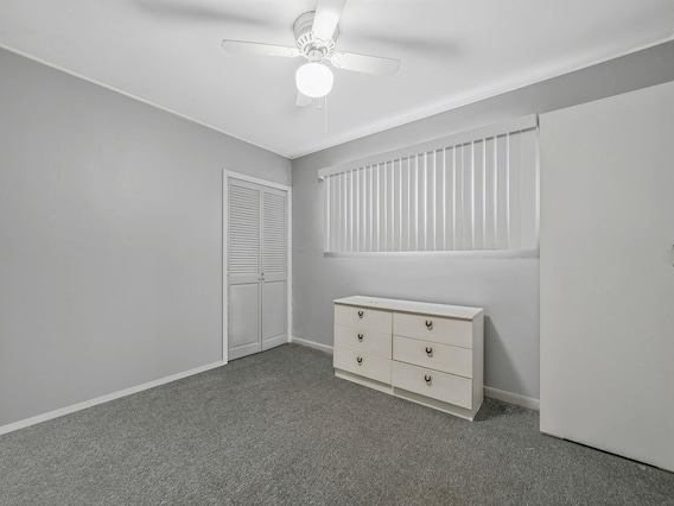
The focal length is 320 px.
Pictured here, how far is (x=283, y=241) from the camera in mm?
4094

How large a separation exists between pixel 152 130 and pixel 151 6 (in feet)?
4.16

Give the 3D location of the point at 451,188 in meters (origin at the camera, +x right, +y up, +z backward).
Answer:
(1.01, 0.57, -2.85)

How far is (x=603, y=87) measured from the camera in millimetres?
2280

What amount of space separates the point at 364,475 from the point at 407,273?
185 cm

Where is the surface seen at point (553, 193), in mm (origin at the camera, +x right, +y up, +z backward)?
(1372, 381, -2080)

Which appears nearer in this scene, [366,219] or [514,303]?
[514,303]

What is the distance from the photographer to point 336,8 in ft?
4.77

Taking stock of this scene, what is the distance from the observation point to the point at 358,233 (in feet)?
11.6

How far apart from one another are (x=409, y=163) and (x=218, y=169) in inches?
77.7

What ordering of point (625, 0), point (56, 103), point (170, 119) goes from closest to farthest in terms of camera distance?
1. point (625, 0)
2. point (56, 103)
3. point (170, 119)

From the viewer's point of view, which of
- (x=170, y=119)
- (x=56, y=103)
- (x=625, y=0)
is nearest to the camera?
(x=625, y=0)

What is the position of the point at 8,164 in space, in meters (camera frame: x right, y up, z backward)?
(-2.15, 0.58, -1.96)

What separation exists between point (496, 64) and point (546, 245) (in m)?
1.33

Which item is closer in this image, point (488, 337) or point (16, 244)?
point (16, 244)

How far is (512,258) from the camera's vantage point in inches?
102

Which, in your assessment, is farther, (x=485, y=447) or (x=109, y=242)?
(x=109, y=242)

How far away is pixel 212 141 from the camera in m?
3.24

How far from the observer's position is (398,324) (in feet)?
8.71

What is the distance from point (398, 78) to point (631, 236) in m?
1.82

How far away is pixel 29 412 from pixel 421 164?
11.8 feet

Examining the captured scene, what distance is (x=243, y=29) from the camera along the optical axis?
1.87 meters

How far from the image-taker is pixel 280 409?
2.38 m
